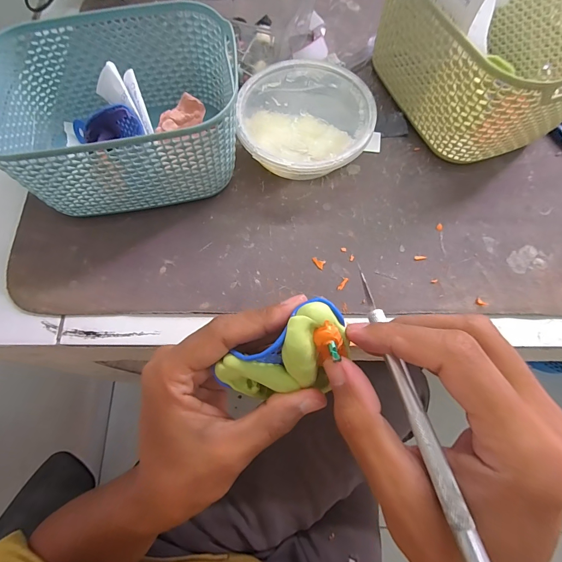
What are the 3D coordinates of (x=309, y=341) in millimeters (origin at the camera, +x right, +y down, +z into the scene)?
(12, 28, 153)

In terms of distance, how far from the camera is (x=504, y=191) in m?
0.282

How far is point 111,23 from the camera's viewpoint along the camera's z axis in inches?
8.63

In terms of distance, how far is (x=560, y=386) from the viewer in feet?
3.476

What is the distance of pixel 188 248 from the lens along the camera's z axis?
0.813ft

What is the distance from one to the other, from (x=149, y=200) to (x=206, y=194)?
0.142ft

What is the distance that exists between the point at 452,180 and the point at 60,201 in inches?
11.98

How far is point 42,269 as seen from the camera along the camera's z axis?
0.230 meters

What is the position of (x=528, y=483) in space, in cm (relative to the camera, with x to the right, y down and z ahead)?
(8.1, 6.8, 12.0)

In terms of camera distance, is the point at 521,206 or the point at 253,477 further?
the point at 253,477

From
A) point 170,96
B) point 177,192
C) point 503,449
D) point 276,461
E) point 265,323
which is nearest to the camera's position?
point 503,449

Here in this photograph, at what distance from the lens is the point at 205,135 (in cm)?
19.3

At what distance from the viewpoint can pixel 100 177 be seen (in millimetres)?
201

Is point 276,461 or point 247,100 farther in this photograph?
point 276,461

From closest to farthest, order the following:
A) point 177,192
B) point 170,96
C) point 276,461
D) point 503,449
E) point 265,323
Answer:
point 503,449
point 265,323
point 177,192
point 170,96
point 276,461

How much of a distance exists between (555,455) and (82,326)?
0.259 meters

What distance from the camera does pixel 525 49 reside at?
0.300 m

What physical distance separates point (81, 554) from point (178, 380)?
20.3 cm

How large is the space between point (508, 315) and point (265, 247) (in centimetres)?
17.7

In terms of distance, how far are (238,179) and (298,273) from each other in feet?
0.313

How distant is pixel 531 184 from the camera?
287 mm

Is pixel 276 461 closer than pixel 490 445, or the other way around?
pixel 490 445

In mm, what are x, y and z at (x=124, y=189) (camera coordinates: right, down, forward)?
(-111, -64, 218)
